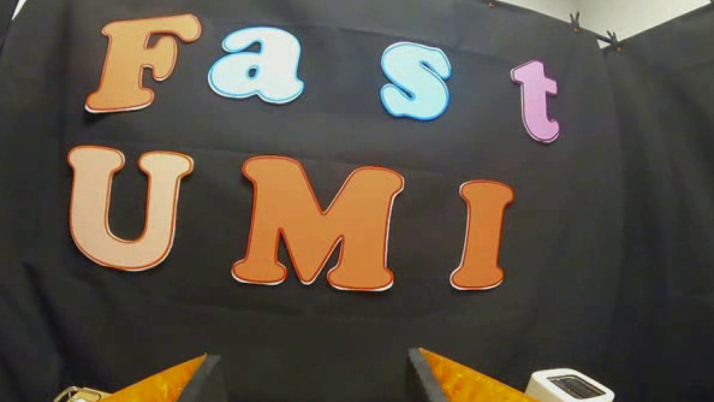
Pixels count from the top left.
Query: hey which is further back, pixel (289, 90) or pixel (518, 37)
Result: pixel (518, 37)
Query: Has pixel (122, 305) got more than 100 cm of space between it and the camera?
Result: nope
Query: What depth would a depth sensor at the camera report for pixel (266, 341)? (in centimeters)
Result: 80.8 cm
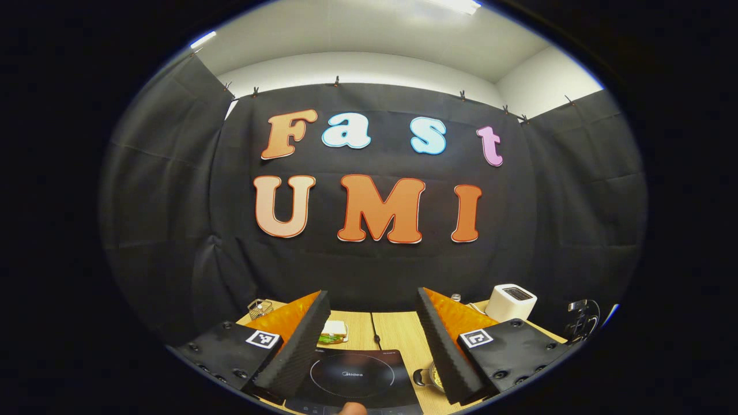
Query: hey which is further back, pixel (406, 328) or pixel (443, 182)
Result: pixel (443, 182)
Query: Has pixel (301, 291) got more than 100 cm of space between it and the camera?
Result: nope
Query: What depth would a depth sensor at the camera report for pixel (268, 237)? (in centimeters)
Result: 75.8 cm
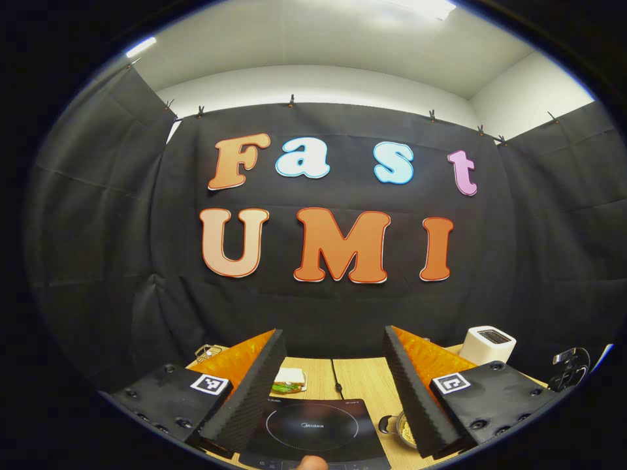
Query: hey which is further back, pixel (425, 104) or pixel (277, 207)
Result: pixel (425, 104)
Query: Has pixel (156, 295) got more than 200 cm of space between it and the camera?
Result: nope
Query: What depth would a depth sensor at the camera report for pixel (329, 363)? (in centimeters)
Result: 67.9 cm
